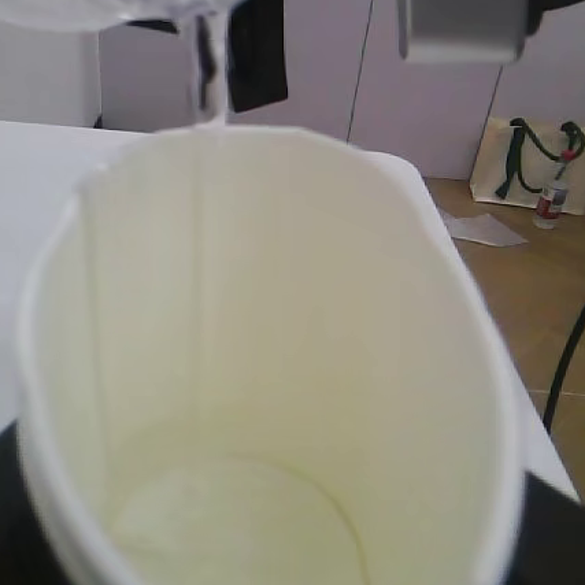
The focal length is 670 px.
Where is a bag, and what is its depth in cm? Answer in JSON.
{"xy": [515, 163], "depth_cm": 202.3}
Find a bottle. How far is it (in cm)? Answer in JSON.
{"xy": [551, 200], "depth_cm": 195.9}
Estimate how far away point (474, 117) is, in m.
2.027
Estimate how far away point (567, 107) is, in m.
2.039
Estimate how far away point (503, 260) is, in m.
1.734
